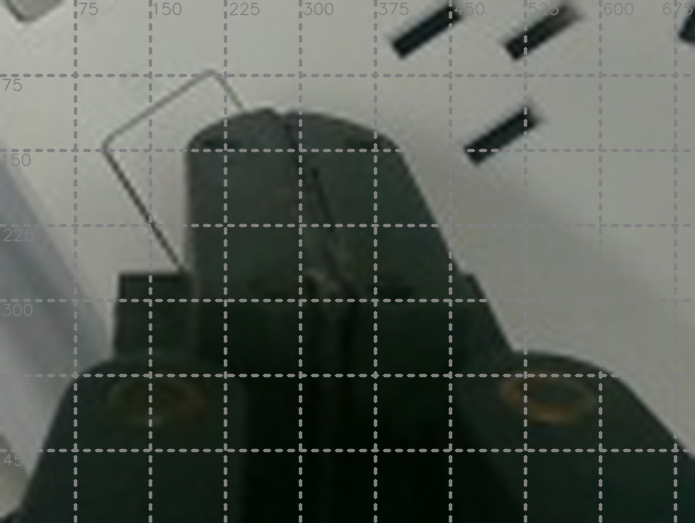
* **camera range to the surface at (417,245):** 3.2 inches
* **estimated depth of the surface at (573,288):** 4.6 inches
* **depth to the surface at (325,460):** 3.1 inches
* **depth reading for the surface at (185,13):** 4.5 inches
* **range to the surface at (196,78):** 4.5 inches
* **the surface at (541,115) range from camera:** 4.6 inches
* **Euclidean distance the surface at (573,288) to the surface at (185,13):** 1.8 inches
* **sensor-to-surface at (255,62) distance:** 4.5 inches
